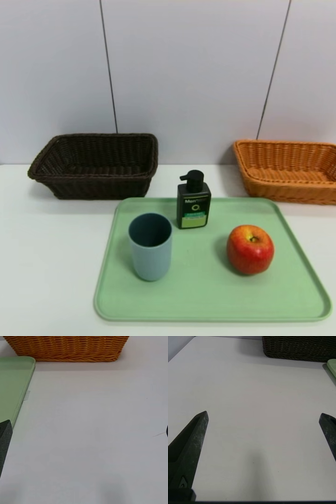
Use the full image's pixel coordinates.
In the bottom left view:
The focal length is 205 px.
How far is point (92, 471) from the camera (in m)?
0.227
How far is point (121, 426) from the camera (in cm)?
28.0
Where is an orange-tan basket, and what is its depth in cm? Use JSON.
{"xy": [65, 340], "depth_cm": 40.3}
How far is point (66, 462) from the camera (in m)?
0.239
